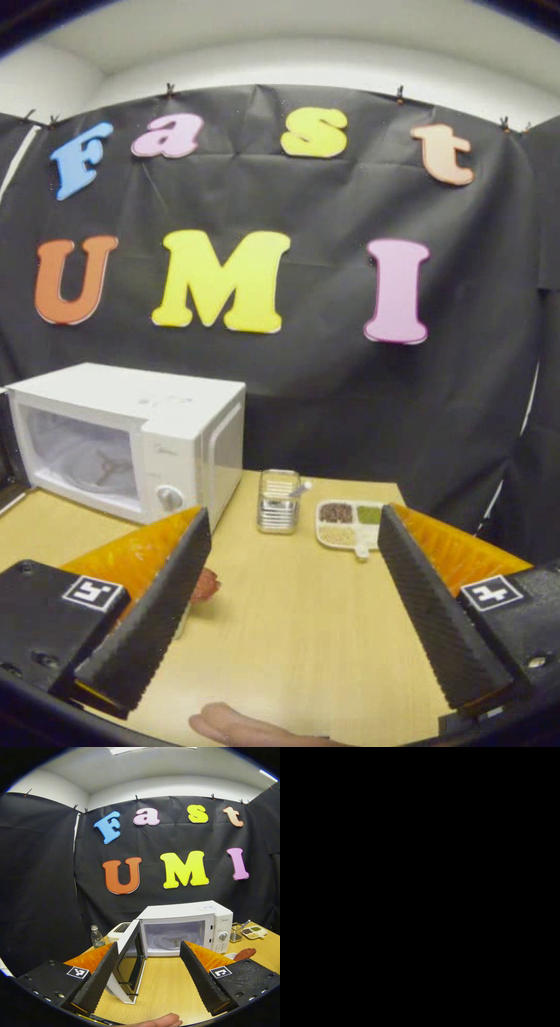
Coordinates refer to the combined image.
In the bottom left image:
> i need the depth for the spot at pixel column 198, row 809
80.2 cm.
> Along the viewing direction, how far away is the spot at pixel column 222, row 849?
75.9 cm.
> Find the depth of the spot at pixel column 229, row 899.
73.4 cm.
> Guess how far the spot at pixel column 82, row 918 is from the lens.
90.1 cm.
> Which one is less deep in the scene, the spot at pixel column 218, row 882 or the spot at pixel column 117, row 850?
The spot at pixel column 218, row 882.
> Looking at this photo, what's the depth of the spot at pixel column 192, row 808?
80.7 cm.
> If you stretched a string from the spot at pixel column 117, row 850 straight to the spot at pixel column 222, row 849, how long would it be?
81.2 cm.
